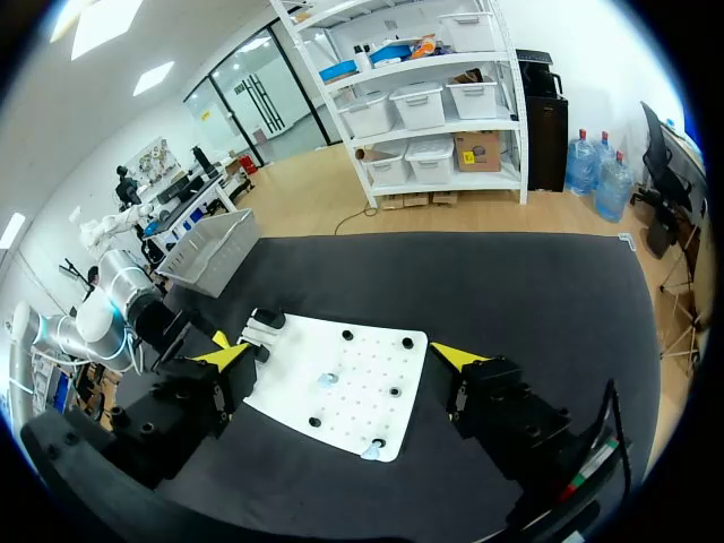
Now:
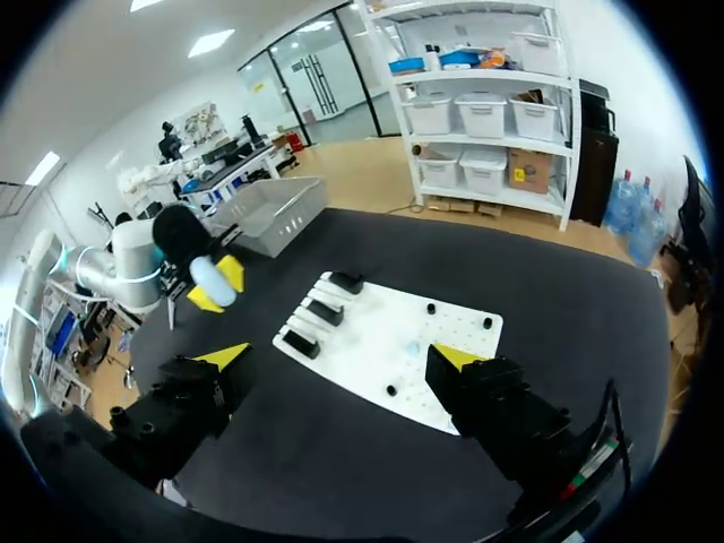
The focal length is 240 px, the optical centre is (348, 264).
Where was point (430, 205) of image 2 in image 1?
[384, 205]
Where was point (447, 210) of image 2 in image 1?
[402, 208]
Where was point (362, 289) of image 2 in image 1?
[285, 322]
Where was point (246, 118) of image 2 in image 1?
[196, 149]
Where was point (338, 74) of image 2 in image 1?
[281, 89]
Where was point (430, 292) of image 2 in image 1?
[353, 315]
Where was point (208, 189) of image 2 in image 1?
[166, 230]
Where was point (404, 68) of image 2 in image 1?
[335, 74]
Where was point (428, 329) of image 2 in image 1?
[346, 357]
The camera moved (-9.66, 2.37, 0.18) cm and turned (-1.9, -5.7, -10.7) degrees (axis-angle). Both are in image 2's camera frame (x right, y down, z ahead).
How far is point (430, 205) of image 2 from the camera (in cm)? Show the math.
Match in image 1: (384, 205)
Lens distortion: small
Corrected for the turn = (384, 205) rotated by (1.9, 5.7, 10.7) degrees = (421, 205)
Disparity in x = 421 - 430 = -9 px, too small to triangulate
Estimated depth ~ 175.0 cm
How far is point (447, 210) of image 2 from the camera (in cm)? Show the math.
Match in image 1: (402, 208)
Lens distortion: too large to triangulate
Estimated depth ~ 166.6 cm
